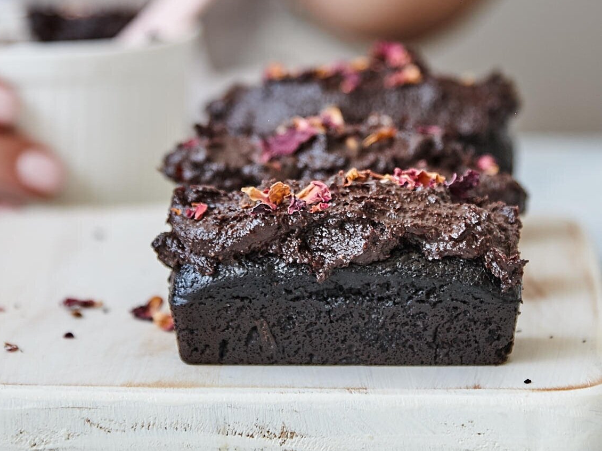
1. Can you estimate how long the dark chocolate cake located at <344, 273> is? Answer in a sentence.
Along its longest axis, the dark chocolate cake located at <344, 273> measures 9.9 cm.
2. how long the dried rose petal located at <416, 178> in real life
Answer in a sentence.
From one end to the other, the dried rose petal located at <416, 178> is roughly 1.7 cm.
3. Longest visible extent of the chocolate frosting located at <341, 229>? Answer in a sentence.
The maximum extent of the chocolate frosting located at <341, 229> is roughly 9.8 cm.
